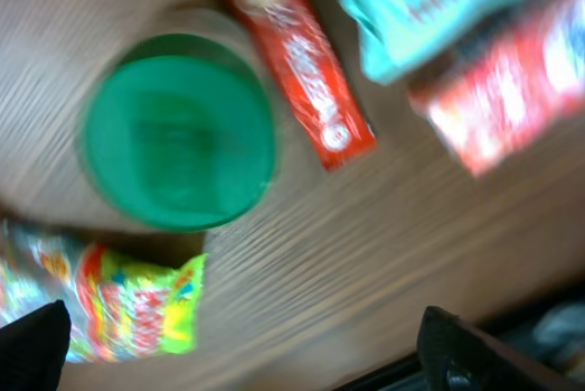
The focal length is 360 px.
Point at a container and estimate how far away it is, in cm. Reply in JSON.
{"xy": [206, 103], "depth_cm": 18.6}
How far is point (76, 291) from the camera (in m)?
0.24
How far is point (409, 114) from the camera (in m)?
0.21
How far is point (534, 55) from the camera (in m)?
0.16
